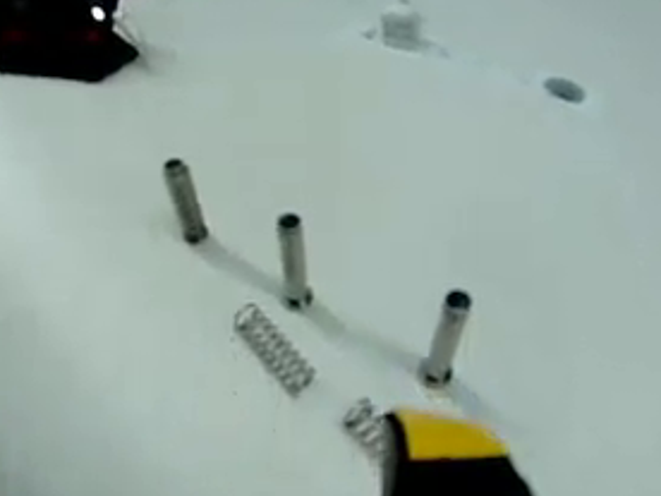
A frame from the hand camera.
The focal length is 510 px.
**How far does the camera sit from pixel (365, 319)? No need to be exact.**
10 inches

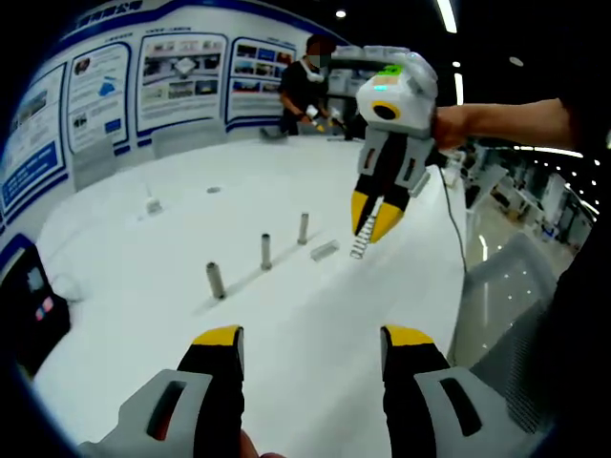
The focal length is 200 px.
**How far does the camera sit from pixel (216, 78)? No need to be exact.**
59 inches

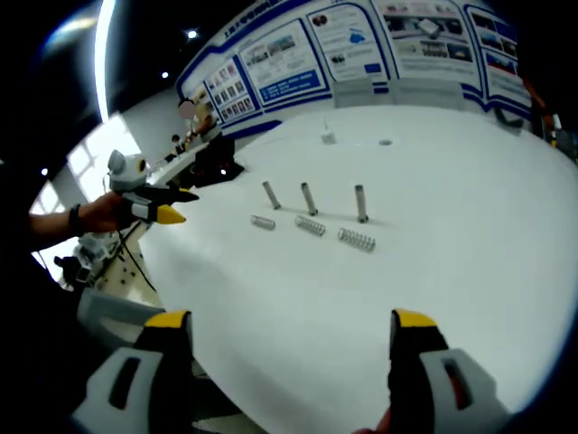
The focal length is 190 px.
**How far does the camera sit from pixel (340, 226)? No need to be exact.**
11 inches

